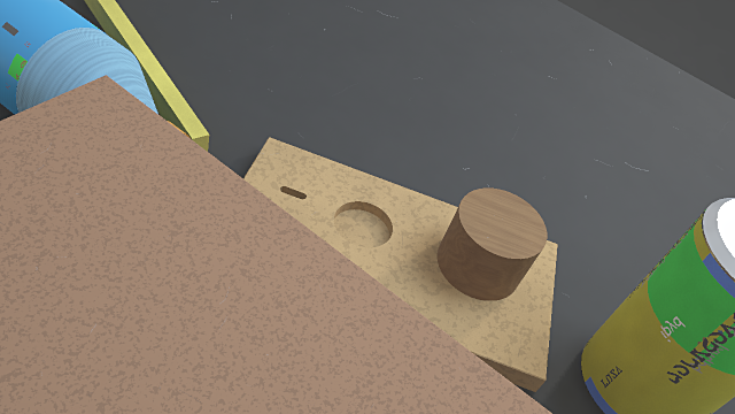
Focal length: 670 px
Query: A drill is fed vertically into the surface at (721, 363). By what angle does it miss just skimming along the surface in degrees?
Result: approximately 0°
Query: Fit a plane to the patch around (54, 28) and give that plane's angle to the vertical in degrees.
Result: approximately 86°
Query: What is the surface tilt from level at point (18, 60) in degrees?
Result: approximately 48°
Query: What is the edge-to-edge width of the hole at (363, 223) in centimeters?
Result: approximately 3.5 cm
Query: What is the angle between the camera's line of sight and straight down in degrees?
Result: approximately 45°
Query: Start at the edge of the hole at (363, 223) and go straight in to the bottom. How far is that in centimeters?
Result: approximately 0.7 cm
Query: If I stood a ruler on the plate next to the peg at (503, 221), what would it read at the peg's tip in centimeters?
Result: approximately 3.8 cm
